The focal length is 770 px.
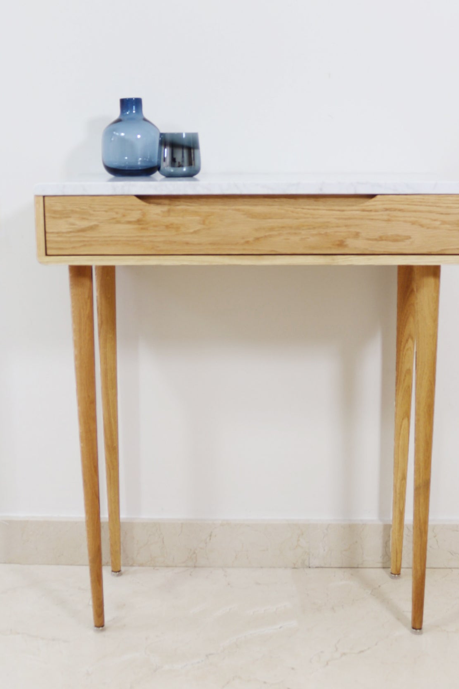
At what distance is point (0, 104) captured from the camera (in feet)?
5.14

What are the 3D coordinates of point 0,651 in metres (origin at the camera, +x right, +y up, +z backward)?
(-0.41, -0.54, -1.40)

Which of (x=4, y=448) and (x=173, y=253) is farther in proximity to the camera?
(x=4, y=448)

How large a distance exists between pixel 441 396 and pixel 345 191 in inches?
24.3

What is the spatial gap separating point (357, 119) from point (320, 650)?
101 cm

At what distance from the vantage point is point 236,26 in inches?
59.5

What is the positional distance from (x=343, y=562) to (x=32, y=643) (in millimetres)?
655

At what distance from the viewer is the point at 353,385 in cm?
163

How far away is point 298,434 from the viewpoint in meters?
1.66

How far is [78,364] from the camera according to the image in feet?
4.38

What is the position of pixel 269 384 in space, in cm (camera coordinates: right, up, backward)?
(8, -9, -164)

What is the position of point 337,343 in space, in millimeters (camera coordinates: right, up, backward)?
(226, 3, -1621)

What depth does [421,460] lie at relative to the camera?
1.35 meters

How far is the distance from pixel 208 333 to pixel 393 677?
2.42ft

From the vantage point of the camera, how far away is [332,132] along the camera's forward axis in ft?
5.06

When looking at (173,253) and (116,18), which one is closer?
(173,253)

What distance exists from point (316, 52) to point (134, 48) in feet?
1.19

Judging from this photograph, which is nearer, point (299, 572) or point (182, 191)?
point (182, 191)

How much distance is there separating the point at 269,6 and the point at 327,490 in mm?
1001

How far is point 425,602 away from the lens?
1539 millimetres

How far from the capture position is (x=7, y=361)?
5.50 ft
